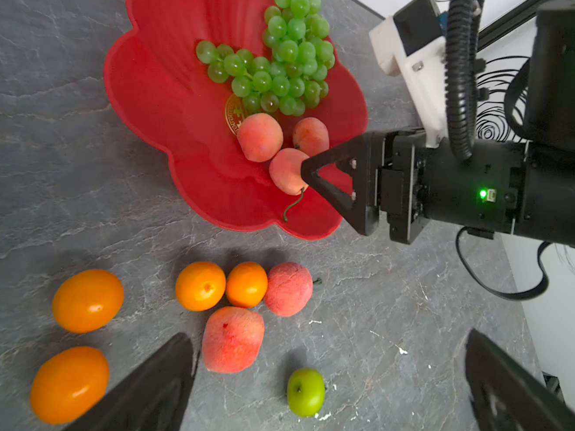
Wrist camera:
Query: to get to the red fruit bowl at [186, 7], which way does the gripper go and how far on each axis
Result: 12.4 cm to the left, 9.6 cm up, 22.6 cm forward
